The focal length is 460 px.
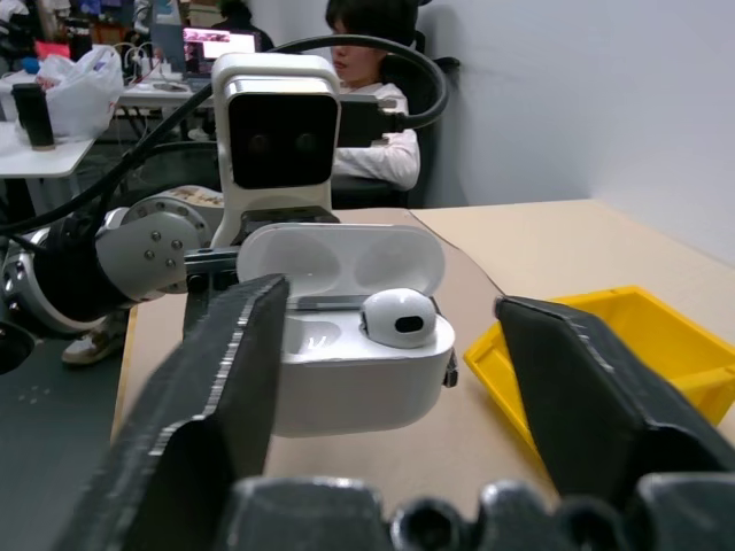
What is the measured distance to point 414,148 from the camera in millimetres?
1118

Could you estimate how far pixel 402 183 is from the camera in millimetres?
1109

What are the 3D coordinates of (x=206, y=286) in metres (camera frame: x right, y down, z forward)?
(-0.054, 0.004, 0.158)

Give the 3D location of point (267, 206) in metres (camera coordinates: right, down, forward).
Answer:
(-0.039, -0.029, 0.186)

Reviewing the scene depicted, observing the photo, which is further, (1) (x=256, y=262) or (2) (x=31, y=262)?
(2) (x=31, y=262)

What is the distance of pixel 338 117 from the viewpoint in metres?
0.17

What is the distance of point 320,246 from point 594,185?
2.841 feet

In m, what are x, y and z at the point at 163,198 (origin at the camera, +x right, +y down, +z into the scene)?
(-0.107, -0.042, 0.246)

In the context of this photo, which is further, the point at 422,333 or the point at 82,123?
the point at 82,123

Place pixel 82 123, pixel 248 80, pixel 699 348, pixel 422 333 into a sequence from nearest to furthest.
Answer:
pixel 422 333 < pixel 248 80 < pixel 699 348 < pixel 82 123

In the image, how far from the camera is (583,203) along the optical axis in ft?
2.76

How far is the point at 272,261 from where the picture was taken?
4.77 inches

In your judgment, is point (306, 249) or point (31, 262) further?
point (31, 262)

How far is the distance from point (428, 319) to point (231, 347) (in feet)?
0.18

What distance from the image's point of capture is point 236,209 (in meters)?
0.18

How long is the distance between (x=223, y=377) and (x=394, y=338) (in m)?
0.05

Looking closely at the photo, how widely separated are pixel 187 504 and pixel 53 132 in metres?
1.44

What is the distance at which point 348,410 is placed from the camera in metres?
0.11

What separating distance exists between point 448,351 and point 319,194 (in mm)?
104

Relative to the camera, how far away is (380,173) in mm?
1103

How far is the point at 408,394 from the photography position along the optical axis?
0.11 metres

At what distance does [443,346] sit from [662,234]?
0.79 m

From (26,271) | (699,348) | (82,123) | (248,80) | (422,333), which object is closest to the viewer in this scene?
(422,333)
